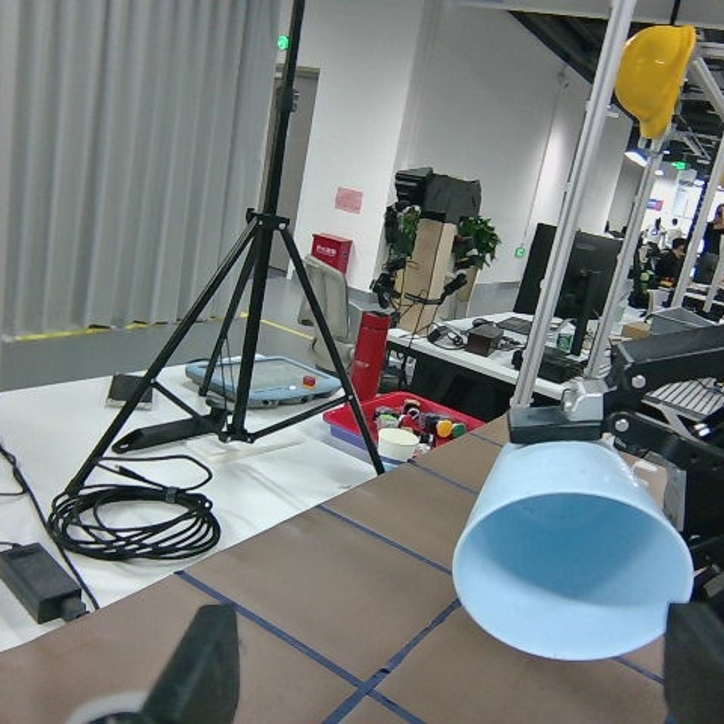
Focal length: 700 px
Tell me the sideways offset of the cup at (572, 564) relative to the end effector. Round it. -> right by 5 centimeters
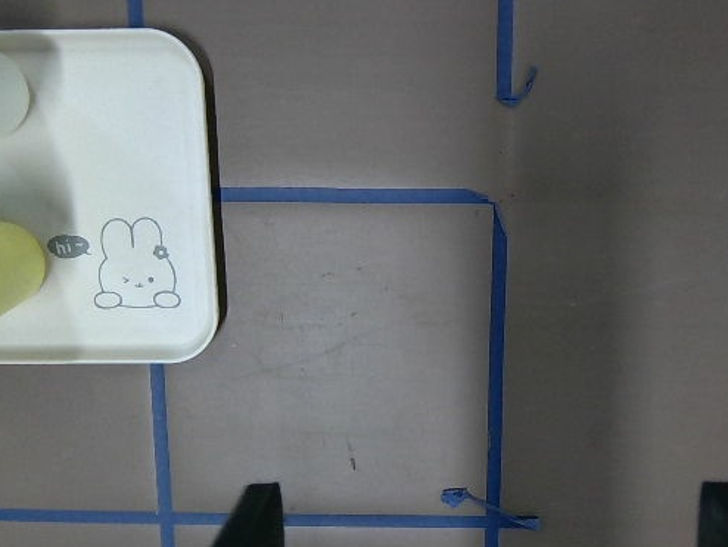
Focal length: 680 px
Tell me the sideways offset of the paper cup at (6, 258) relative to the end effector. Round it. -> left by 28 centimeters
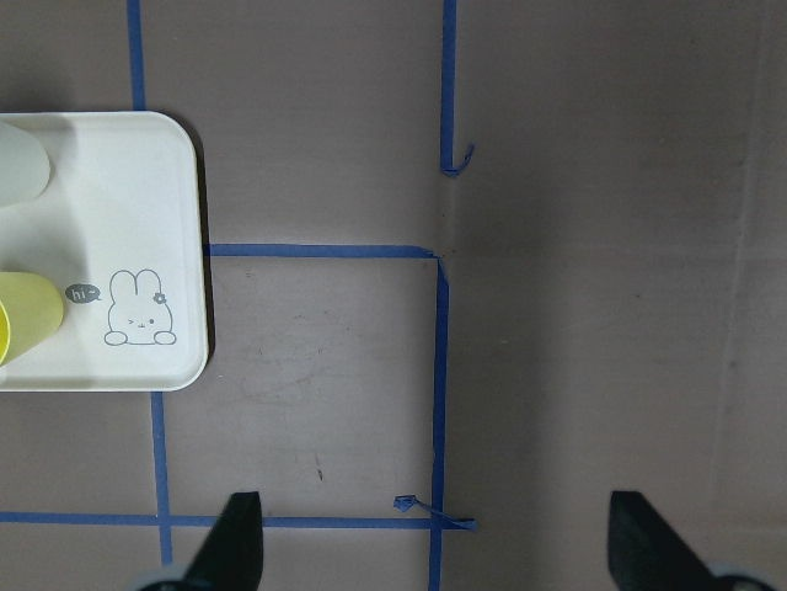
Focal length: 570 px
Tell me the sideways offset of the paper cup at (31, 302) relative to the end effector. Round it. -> left by 28 centimeters
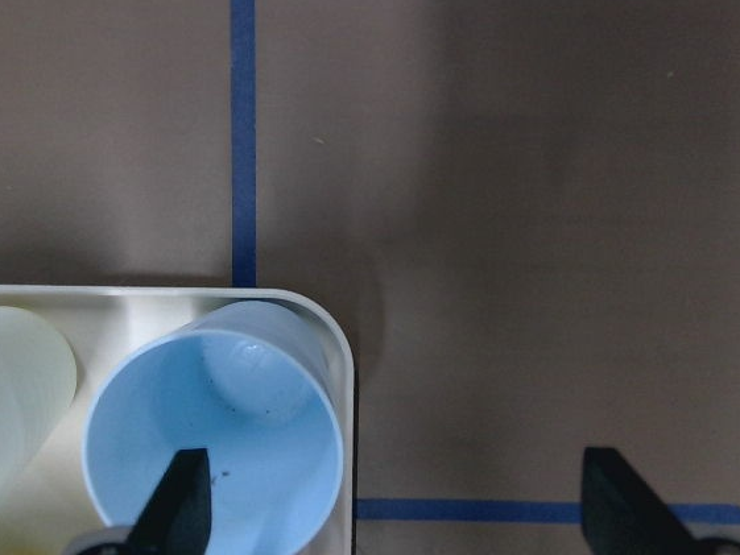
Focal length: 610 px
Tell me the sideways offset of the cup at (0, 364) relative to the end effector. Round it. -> left by 13 centimeters
